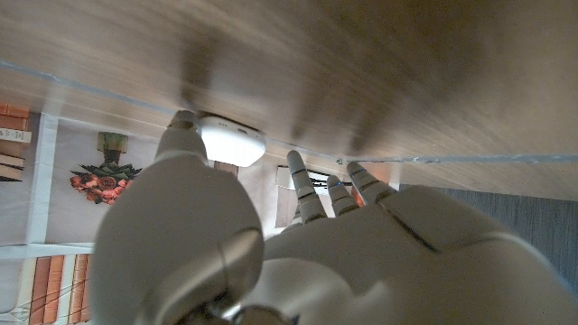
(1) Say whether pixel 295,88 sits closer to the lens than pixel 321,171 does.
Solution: Yes
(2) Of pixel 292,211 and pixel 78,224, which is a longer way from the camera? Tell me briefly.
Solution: The more distant is pixel 292,211.
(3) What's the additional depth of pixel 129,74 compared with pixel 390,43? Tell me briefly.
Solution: Approximately 48 mm.
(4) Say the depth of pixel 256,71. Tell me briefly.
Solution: Approximately 74 mm.
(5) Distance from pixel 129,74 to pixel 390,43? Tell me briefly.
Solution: Approximately 113 mm.
